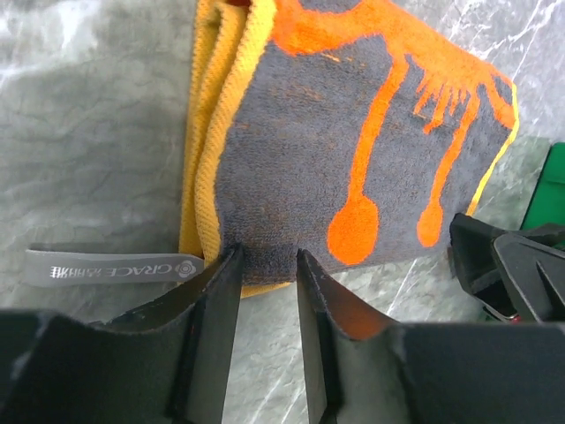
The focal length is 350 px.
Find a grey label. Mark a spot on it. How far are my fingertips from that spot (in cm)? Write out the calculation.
Where the fingertips would meet: at (267, 255), depth ≈ 14.9 cm
Grey label: at (116, 267), depth ≈ 12.3 cm
Ahead = object depth − fingertip depth = 12.3 − 14.9 = -2.6 cm
Right of the fingertips ≈ -5.3 cm
Down from the fingertips ≈ 0.1 cm
Straight-line distance = √(ahead² + right² + down²) = √((-2.6)² + (-5.3)² + 0.1²) = 5.9 cm
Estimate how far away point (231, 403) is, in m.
0.18
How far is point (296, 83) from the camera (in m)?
0.13
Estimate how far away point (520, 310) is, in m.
0.23
